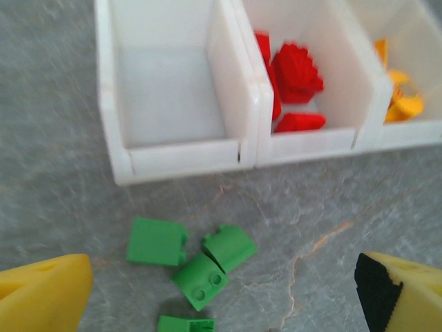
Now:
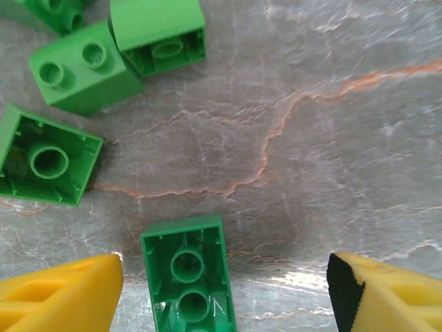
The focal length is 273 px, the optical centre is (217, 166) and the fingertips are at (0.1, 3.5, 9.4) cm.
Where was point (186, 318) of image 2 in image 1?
out of view
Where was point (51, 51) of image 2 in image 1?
[190, 280]
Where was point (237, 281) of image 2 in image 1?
out of view
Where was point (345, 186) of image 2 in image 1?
[335, 298]
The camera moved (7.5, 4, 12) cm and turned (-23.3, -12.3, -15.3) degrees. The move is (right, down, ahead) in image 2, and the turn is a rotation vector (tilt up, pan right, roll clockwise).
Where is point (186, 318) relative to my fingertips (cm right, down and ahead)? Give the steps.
In image 1: out of view, so can't triangulate
Depth by eye ≈ 10.5 cm
Right of the camera = (x - centre x) · depth / focal length = (186 - 217) · 10.5 / 273 = -1.2 cm
Down from the camera = (y - centre y) · depth / focal length = (318 - 166) · 10.5 / 273 = 5.8 cm
Offset = (right, down, depth) - fingertips = (-1.2, 5.8, 10.5) - (0.1, 3.5, 9.4) = (-1.3, 2.3, 1.1) cm
Between the fingers? no
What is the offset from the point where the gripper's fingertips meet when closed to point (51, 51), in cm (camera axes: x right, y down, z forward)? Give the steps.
In image 1: (190, 280)
Lens distortion: small
Without the rotation = (190, 280) rotated by (23.3, 12.3, 15.3) degrees = (236, 161)
Parallax in x = 236 - 51 = 185 px
Pixels from centre = 236 - 217 = 19 px
Depth = (focal length · move right - pixels from centre · move ahead) / parallax = (273 · 7.5 - 19 · 12) / 185 = (2047.5 - 228) / 185 = 1819.5 / 185 = 9.8 cm
Right of the camera = (x - centre x) · depth / focal length = (51 - 217) · 9.8 / 273 = -6.0 cm
Down from the camera = (y - centre y) · depth / focal length = (51 - 166) · 9.8 / 273 = -4.1 cm
Offset = (right, down, depth) - fingertips = (-6.0, -4.1, 9.8) - (0.1, 3.5, 9.4) = (-6.1, -7.6, 0.4) cm
Between the fingers? no
